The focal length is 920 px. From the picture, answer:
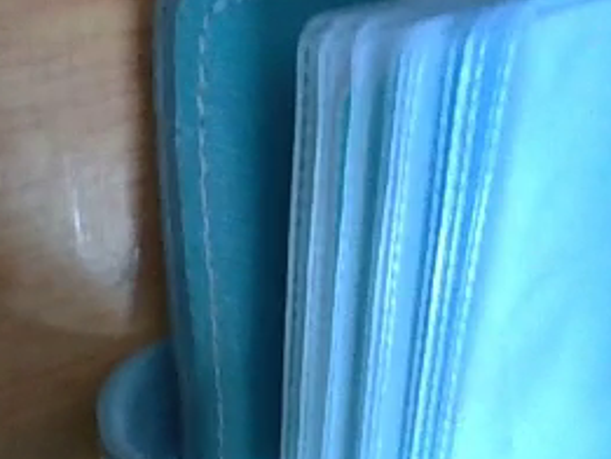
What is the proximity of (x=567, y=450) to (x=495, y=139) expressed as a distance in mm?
55

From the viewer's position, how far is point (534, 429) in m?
0.119

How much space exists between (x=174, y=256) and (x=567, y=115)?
4.3cm

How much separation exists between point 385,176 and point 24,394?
4.2 centimetres

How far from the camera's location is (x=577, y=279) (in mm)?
114

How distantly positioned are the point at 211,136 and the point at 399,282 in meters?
0.023

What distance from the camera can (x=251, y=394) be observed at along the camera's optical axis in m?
0.102

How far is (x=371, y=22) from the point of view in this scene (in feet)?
0.277

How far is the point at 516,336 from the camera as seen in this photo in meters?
0.108

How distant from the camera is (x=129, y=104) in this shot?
8.7 cm

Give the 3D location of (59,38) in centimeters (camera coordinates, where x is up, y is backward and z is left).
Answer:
(1.7, -8.0, 2.2)

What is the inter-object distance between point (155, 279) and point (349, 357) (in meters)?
0.022

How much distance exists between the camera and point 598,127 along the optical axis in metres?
0.106

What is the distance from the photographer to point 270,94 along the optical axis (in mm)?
91

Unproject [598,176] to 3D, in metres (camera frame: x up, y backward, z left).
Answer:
(0.006, -0.109, -0.032)

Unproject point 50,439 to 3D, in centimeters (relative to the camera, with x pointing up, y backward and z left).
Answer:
(-2.3, -9.5, 2.7)

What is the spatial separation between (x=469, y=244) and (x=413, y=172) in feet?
0.040

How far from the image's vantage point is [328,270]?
0.306 ft
